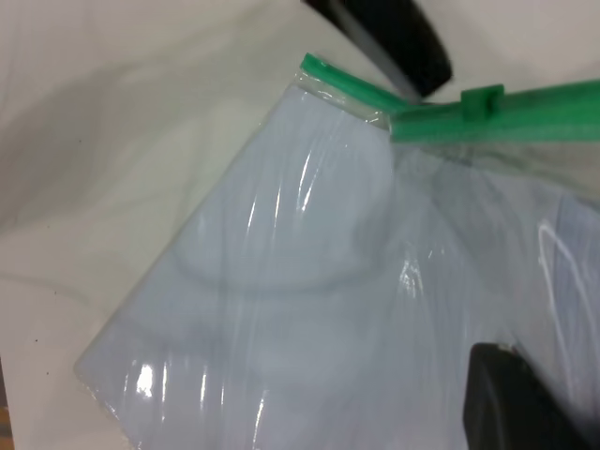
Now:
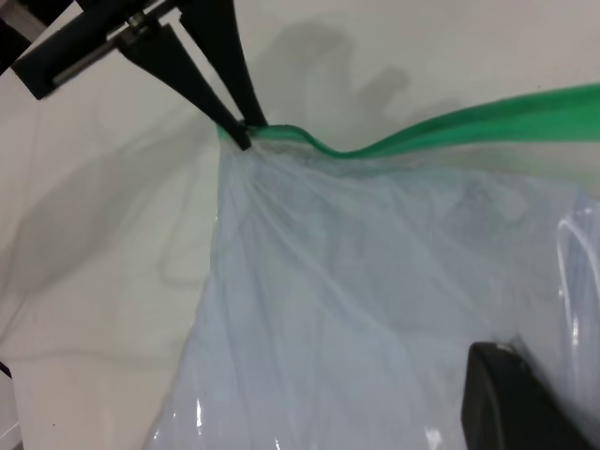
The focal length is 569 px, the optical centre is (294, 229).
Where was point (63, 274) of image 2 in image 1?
[64, 173]
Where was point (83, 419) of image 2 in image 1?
[85, 337]
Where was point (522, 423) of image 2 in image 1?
on the gripper
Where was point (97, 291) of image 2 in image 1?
[103, 196]
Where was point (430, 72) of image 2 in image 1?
out of view
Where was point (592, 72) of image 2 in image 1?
out of view
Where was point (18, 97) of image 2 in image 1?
out of view
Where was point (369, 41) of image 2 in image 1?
out of view
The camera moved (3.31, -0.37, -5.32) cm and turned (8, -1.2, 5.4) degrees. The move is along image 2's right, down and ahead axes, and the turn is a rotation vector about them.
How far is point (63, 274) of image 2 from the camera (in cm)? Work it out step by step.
Same point in image 1: (64, 173)
Lens distortion: small
Without the rotation = (64, 173) rotated by (-8, 1.2, -5.4) degrees = (78, 274)
Disparity in x = 78 - 63 = 15 px
Pixels from centre = 78 - 294 = -216 px
Depth = (focal length · move right - pixels from centre · move ahead) / disparity = (569 · 3.31 - (-216) · (-5.32)) / 15 = (1883.39 - 1149.12) / 15 = 734.27 / 15 = 49.0 cm
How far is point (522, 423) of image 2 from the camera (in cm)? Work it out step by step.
Same point in image 1: it moves with the camera, so can't triangulate
Depth ≈ 9.5 cm
